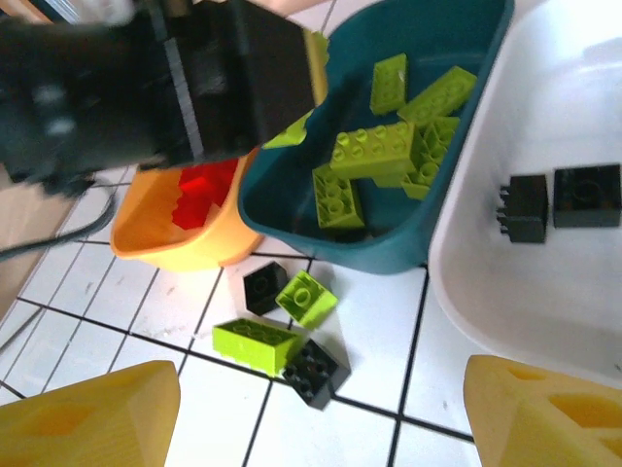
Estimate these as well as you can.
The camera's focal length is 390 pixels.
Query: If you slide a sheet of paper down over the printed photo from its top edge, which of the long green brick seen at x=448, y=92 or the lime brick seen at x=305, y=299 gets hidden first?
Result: the long green brick
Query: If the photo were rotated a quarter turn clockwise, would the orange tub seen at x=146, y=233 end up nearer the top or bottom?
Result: top
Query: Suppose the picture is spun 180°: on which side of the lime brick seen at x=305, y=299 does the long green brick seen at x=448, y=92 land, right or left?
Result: left
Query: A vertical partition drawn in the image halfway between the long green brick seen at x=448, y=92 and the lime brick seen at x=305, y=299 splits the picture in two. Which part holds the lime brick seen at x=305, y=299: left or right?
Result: left
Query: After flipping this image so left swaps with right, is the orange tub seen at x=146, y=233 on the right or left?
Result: right
